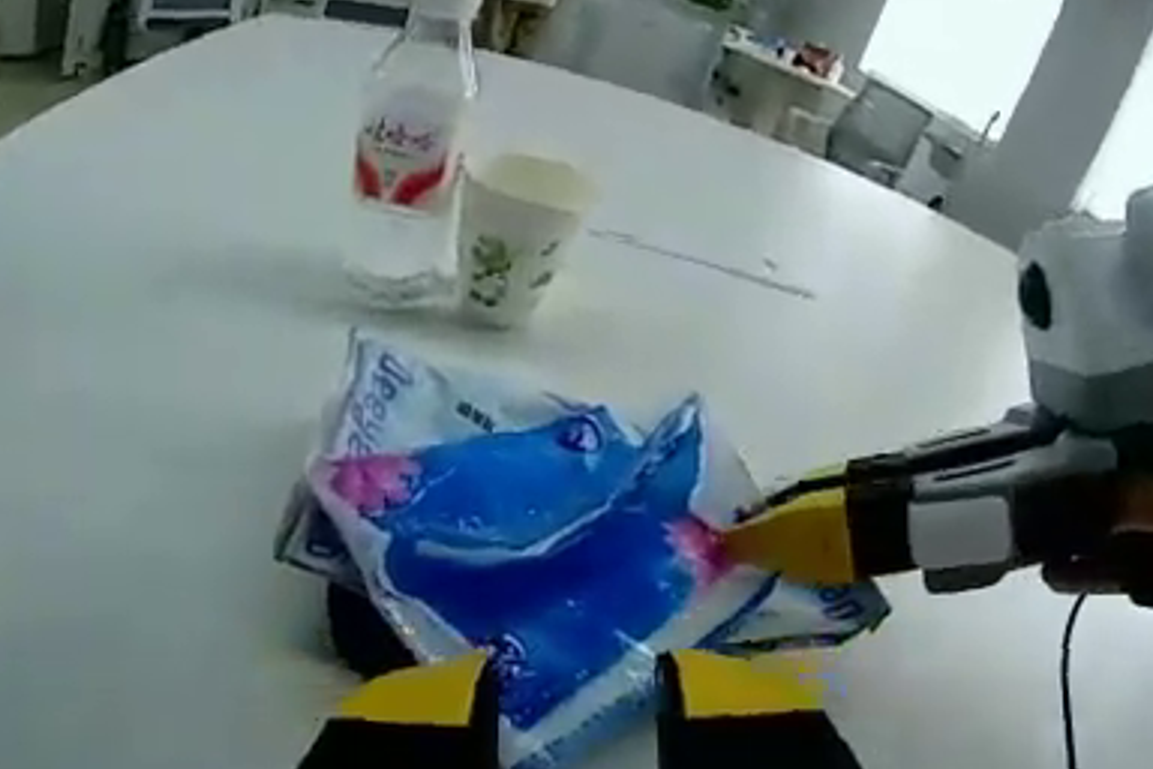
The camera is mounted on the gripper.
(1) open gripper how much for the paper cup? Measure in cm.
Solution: 5.7 cm
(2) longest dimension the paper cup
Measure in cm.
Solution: 9.3 cm
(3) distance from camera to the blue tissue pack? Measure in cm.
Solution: 17.2 cm
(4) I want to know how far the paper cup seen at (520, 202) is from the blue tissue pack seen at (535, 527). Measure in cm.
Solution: 17.4 cm
